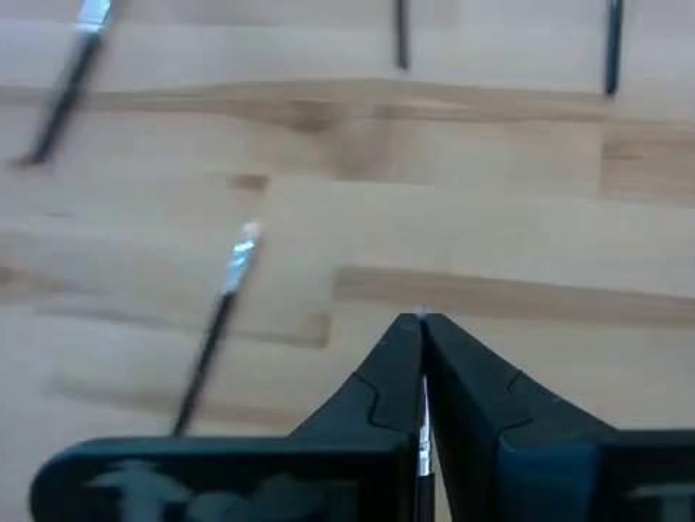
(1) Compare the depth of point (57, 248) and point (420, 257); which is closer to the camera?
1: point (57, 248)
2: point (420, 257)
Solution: 2: point (420, 257)
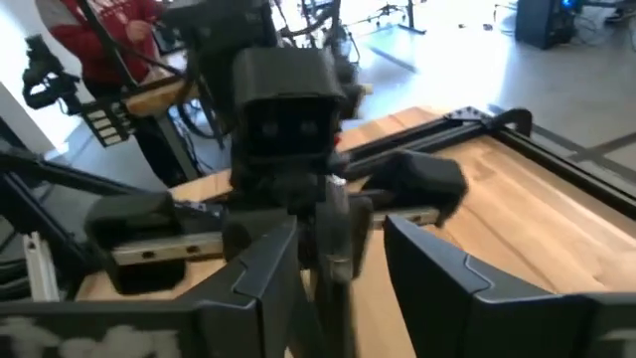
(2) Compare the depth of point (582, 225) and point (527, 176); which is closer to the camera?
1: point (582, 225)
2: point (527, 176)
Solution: 1: point (582, 225)
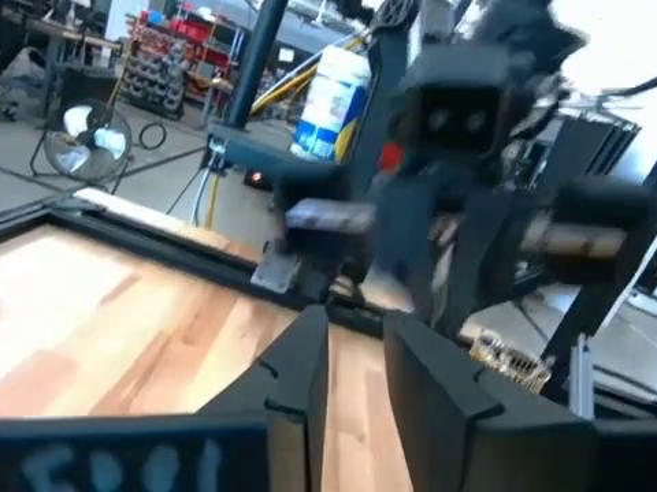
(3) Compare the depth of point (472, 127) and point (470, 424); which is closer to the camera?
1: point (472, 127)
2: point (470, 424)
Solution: 2: point (470, 424)
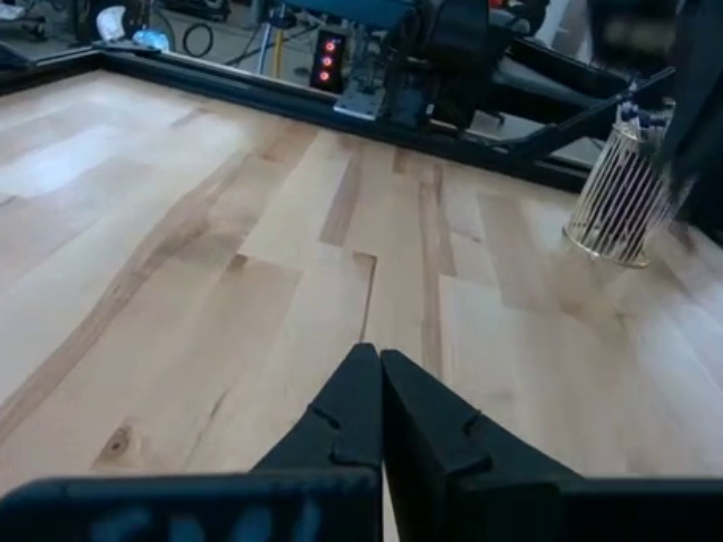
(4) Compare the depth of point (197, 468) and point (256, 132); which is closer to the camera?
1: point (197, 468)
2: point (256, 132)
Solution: 1: point (197, 468)
